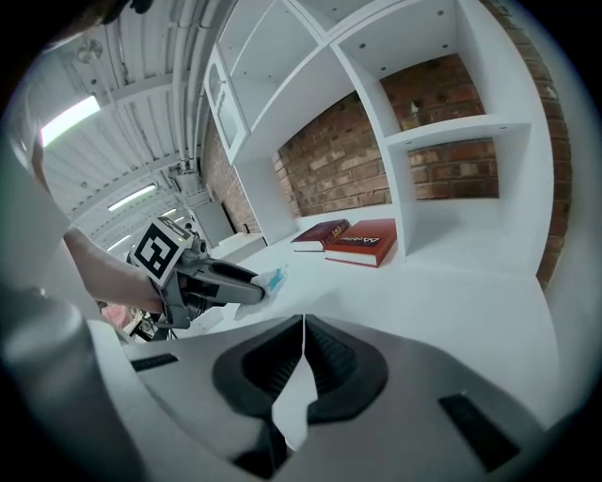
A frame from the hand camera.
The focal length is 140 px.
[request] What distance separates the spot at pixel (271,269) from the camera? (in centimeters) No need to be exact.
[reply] 51 centimeters
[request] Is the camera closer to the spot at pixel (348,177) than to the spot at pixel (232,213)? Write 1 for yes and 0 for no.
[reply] 1
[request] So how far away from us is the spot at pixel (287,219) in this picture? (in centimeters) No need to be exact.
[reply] 90 centimeters
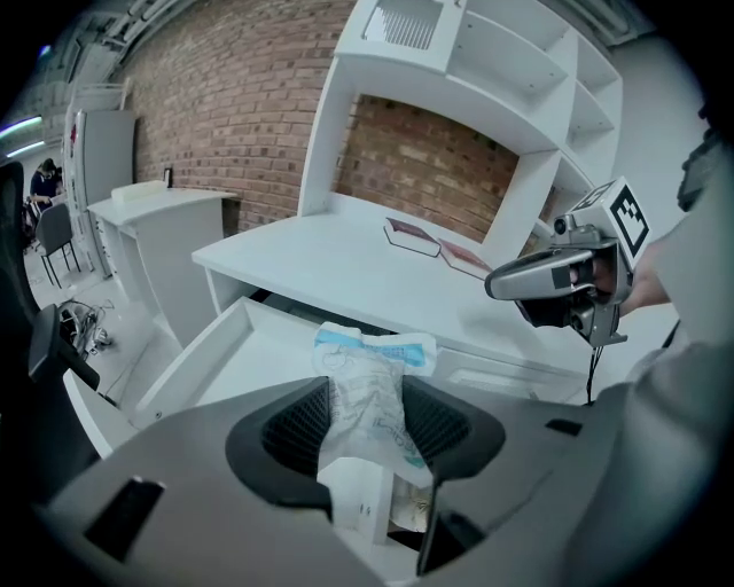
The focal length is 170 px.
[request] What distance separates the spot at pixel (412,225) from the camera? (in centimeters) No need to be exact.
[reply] 65 centimeters
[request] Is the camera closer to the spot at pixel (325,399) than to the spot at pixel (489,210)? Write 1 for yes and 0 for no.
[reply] 1
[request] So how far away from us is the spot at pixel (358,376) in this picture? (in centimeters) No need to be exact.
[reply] 10 centimeters
